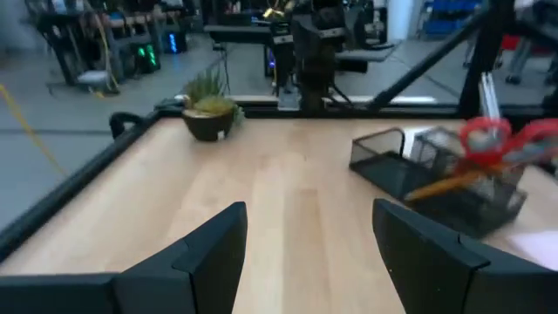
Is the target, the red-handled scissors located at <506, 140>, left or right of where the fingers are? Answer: right
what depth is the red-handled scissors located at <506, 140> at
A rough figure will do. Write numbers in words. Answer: twenty-eight centimetres
